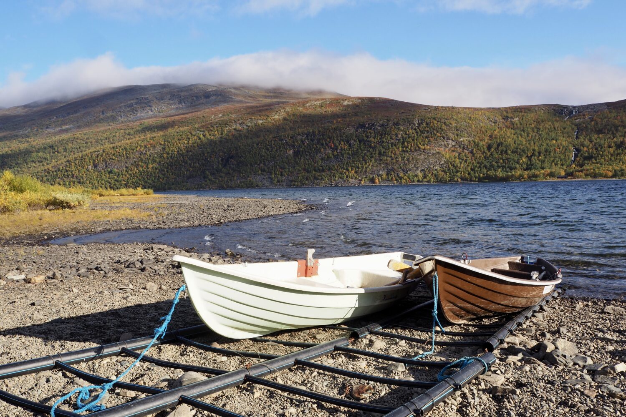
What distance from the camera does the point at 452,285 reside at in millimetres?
6246

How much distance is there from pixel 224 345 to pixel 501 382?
146 inches

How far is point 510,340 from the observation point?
19.4ft

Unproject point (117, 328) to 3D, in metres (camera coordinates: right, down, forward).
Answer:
(-3.26, 2.00, 6.51)

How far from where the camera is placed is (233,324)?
547cm

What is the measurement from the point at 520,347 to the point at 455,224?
58.2 feet

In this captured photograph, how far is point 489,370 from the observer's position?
15.8 ft

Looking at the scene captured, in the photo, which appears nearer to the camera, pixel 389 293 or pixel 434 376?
pixel 434 376

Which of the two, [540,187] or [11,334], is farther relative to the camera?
[540,187]

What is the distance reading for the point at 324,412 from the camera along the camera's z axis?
399cm

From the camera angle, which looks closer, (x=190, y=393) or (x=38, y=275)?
(x=190, y=393)

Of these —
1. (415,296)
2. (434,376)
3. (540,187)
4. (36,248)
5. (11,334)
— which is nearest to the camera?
(434,376)

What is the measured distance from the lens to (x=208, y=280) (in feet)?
16.3

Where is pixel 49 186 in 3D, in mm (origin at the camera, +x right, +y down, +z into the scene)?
(-26483, -2202, 39312)

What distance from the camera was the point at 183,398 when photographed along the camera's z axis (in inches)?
156

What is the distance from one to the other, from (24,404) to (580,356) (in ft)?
21.6

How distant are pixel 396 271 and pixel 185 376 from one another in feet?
17.4

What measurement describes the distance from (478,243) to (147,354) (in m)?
14.3

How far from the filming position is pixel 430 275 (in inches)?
252

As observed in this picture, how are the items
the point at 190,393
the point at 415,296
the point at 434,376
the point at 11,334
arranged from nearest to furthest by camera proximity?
the point at 190,393 < the point at 434,376 < the point at 11,334 < the point at 415,296

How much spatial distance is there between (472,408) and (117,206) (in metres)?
36.1

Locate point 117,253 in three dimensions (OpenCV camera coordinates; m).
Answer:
(-6.75, 1.57, 13.54)

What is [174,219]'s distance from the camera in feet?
81.5
